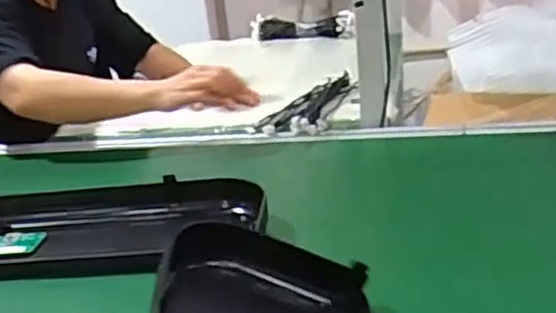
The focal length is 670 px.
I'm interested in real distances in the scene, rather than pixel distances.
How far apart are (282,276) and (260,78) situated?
90.0 cm

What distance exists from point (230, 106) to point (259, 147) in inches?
7.93

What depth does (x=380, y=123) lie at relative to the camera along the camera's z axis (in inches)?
41.31

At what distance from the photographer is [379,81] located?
102.4 cm

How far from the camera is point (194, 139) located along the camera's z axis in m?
1.104

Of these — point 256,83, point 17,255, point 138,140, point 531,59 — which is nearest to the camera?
point 17,255

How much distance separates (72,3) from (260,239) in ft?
3.274

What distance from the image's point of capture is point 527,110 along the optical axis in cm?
190.7

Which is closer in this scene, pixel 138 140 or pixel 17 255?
pixel 17 255

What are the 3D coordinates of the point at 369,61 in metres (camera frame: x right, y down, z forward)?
(0.137, -0.141, 1.009)

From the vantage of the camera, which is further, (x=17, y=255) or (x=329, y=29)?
(x=329, y=29)

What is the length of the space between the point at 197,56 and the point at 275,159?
0.786m

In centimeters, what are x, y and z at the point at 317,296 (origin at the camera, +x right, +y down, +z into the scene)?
(3.4, 12.0, 57.4)

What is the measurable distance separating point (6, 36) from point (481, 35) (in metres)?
1.302

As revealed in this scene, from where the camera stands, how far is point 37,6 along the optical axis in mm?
1306

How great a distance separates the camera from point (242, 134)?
3.547 ft

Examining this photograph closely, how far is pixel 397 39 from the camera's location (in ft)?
5.260

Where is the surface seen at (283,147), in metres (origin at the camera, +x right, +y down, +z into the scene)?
(0.009, -0.013, 1.045)

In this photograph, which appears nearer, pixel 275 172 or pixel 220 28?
pixel 275 172

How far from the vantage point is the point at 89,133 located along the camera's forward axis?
47.34 inches

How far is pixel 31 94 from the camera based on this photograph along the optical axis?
105.2 cm

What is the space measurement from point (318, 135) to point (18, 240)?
1.525 ft

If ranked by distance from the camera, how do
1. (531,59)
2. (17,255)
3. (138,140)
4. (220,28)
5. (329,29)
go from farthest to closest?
1. (220,28)
2. (531,59)
3. (329,29)
4. (138,140)
5. (17,255)
